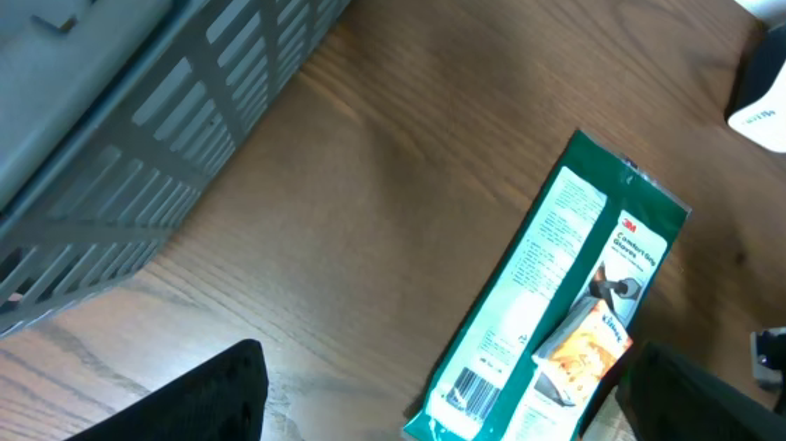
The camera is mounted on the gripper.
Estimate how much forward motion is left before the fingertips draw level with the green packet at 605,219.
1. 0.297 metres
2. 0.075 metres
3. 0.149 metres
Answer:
1.
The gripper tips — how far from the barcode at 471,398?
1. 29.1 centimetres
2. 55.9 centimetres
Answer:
1.
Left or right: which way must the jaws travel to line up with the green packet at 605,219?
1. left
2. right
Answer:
2.
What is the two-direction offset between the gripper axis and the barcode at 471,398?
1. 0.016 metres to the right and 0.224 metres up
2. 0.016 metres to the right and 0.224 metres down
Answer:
2.
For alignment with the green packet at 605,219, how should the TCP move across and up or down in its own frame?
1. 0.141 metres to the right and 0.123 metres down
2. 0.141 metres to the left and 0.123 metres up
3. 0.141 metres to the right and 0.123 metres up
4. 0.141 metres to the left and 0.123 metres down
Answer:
1.
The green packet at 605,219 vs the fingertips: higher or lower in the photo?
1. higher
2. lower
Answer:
1.
